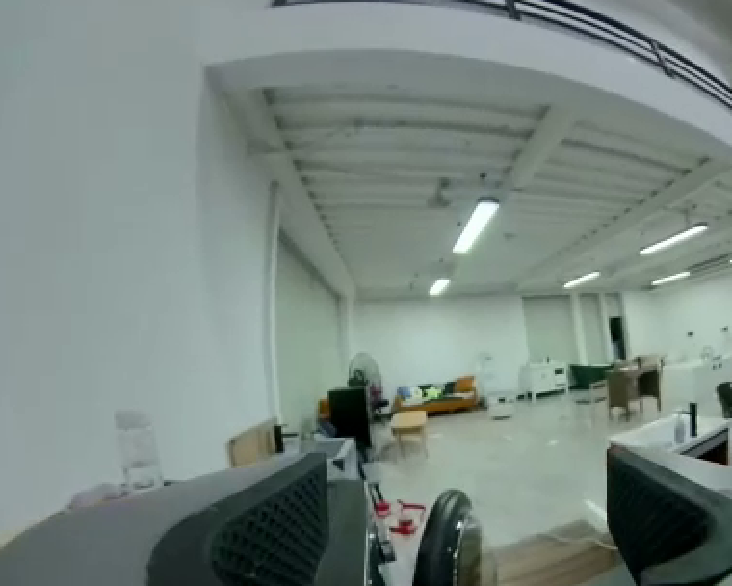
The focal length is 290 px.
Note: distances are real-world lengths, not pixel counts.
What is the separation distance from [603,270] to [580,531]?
4122 mm

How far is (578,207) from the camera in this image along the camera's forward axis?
2.677 m

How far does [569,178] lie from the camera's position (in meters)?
2.210

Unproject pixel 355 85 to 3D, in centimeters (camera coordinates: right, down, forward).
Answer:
(-13.4, -126.0, 164.6)

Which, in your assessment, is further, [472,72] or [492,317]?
[492,317]

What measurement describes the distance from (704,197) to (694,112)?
1.949 m

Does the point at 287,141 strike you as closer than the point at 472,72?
No

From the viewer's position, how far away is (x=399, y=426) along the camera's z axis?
355.9 centimetres

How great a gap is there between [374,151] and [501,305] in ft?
11.878

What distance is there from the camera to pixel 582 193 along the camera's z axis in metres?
2.409

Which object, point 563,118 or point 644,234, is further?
point 644,234

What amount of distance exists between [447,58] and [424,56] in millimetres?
108

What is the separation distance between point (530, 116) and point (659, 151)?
135.0cm

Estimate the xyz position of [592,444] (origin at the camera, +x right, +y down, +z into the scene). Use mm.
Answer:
(2478, 1778, 2378)

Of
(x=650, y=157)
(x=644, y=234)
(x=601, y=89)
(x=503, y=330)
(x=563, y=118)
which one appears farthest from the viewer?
(x=503, y=330)

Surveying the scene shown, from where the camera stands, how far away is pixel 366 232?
374.2 cm

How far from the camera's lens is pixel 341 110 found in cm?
185.8

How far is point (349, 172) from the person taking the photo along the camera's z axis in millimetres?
2534

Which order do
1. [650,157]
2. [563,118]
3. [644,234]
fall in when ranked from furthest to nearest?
[644,234], [650,157], [563,118]

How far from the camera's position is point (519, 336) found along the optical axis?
4491mm

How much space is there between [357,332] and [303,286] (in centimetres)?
180.2

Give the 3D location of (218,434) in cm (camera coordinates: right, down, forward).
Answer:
(-73.9, 65.0, 133.5)

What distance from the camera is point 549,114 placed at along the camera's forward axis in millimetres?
1523
